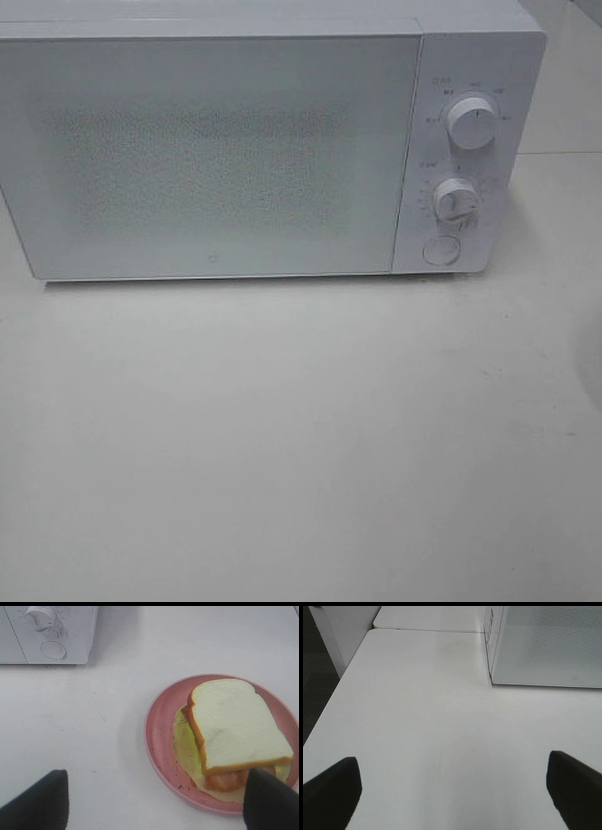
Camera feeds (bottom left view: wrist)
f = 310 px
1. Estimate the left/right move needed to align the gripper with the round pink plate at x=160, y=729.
Maybe 0.009 metres to the right.
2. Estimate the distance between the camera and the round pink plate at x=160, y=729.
Around 0.431 metres.
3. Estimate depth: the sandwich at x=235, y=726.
That's 0.385 metres.
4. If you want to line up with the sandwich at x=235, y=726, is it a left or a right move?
Right, I think.
